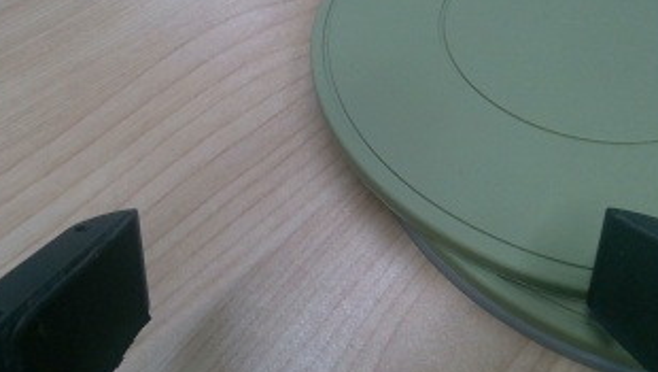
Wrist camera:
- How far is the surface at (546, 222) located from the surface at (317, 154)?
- 6.6 centimetres.
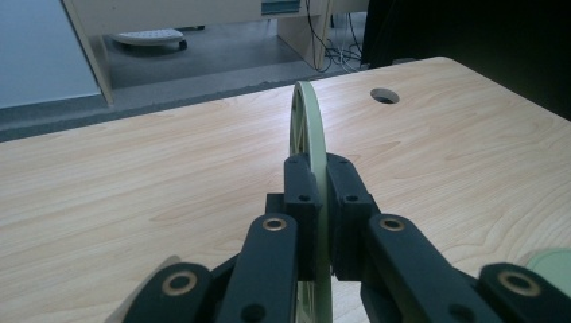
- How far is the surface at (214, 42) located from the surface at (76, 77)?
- 91.2 centimetres.
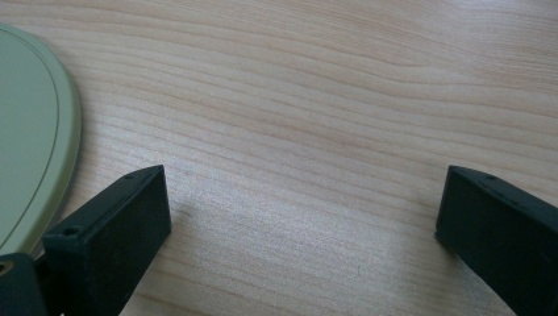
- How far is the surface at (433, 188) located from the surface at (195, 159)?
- 8.8 centimetres.
